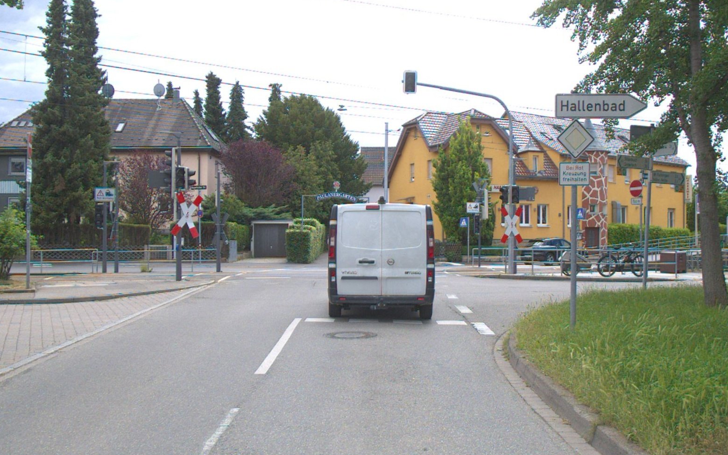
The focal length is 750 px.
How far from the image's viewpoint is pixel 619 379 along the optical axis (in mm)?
5906

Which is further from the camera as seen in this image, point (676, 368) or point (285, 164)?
point (285, 164)

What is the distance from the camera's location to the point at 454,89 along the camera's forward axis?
26.0m

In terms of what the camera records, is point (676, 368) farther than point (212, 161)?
No

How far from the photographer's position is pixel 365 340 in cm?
1045

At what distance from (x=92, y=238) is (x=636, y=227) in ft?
138

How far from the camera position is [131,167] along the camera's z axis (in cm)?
4786

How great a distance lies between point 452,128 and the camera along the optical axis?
54.7m

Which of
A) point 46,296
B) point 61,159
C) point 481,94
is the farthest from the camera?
point 61,159

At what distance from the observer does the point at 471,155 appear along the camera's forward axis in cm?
5267

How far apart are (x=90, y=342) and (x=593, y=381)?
7241 millimetres

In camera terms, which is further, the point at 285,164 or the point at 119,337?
the point at 285,164

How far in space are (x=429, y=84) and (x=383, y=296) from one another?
14494 mm

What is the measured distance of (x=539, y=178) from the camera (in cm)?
5626

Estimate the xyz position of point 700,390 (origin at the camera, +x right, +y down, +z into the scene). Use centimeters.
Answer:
(225, 104, 502)

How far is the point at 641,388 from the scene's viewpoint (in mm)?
5417

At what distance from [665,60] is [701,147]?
173 cm

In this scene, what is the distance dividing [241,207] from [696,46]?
3833cm

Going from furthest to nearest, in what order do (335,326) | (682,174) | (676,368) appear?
(682,174), (335,326), (676,368)

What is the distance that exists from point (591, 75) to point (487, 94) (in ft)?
36.1

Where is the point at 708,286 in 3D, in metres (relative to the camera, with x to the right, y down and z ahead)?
(5.78, 0.94, 12.61)

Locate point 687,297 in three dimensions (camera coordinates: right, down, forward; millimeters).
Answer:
(5748, 1178, 13339)

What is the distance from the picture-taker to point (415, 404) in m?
6.72
